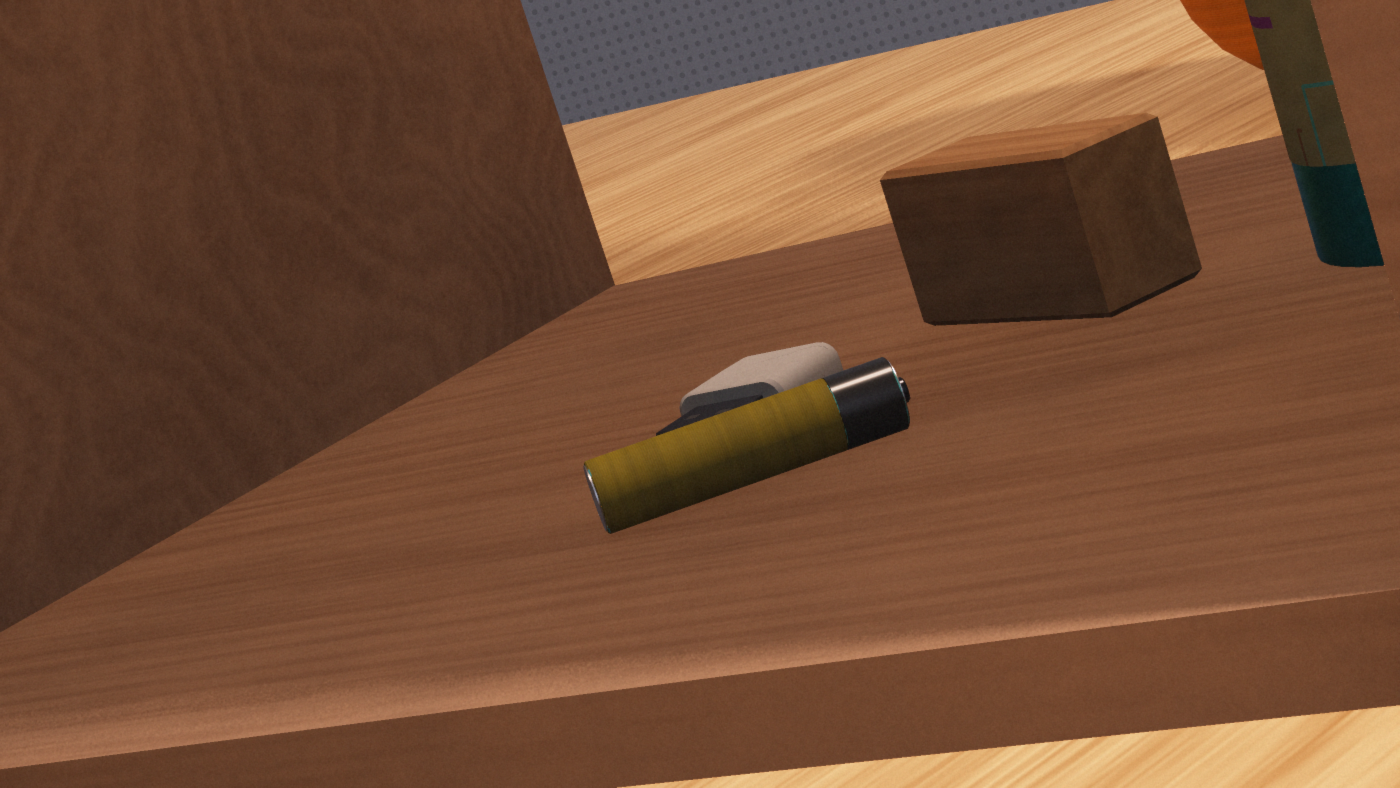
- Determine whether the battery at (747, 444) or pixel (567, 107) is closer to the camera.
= battery at (747, 444)
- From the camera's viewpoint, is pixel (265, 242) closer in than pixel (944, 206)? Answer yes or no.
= No
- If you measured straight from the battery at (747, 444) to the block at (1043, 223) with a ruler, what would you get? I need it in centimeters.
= 6.7
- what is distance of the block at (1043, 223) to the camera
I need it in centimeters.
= 42.8
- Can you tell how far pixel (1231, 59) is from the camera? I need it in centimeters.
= 74.0
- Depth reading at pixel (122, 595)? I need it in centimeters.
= 46.0
